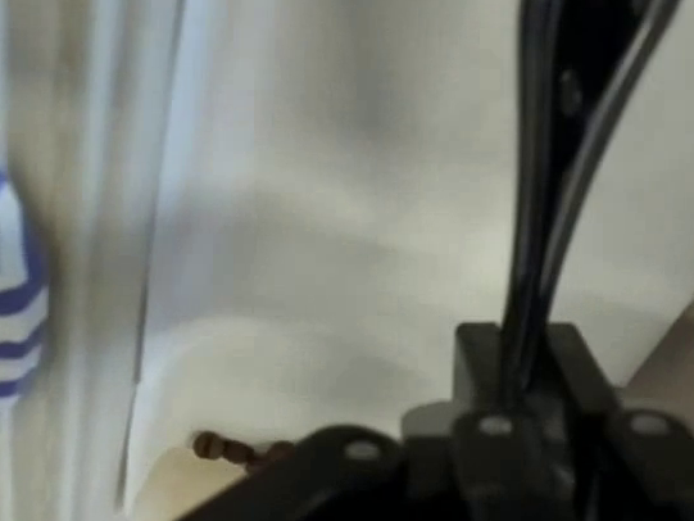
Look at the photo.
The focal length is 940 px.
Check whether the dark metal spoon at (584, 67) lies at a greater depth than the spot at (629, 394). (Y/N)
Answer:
N
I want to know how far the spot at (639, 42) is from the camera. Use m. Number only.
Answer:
0.127
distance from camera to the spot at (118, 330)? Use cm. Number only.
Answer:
17.3
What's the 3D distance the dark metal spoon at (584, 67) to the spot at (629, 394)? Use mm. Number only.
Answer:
124
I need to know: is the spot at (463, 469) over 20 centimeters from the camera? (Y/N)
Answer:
N
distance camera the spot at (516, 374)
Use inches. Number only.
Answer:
5.8
